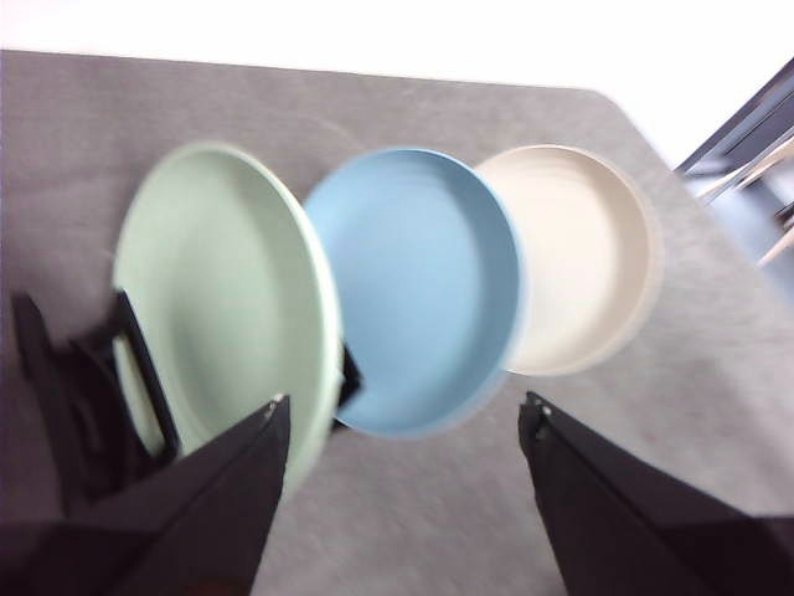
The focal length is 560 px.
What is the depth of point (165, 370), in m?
0.364
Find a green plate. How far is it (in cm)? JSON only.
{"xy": [221, 270], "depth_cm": 33.7}
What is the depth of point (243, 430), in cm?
11.0
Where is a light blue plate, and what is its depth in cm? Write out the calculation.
Location: (414, 232)
Edges: (400, 149), (442, 429)
Size in the image = √((442 − 400)² + (429 − 149)²) = 283 px
Actual size ≈ 19.5 cm
Distance = focal length × actual size / size in the image = 560 × 19.5 / 283 = 38.6 cm
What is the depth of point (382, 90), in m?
0.715
